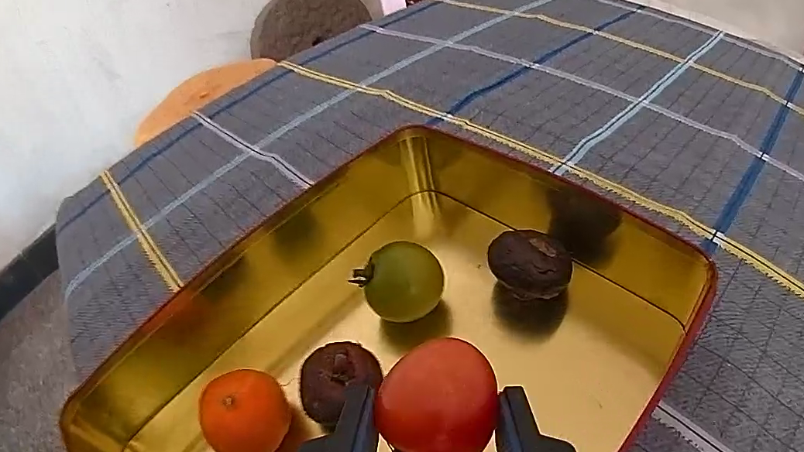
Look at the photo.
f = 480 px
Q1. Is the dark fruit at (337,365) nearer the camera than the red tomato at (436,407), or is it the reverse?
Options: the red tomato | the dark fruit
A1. the red tomato

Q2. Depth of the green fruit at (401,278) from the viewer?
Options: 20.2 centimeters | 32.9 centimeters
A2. 20.2 centimeters

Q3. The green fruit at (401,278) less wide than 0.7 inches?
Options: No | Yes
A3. No

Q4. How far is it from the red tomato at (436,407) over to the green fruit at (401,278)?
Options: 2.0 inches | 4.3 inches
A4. 4.3 inches

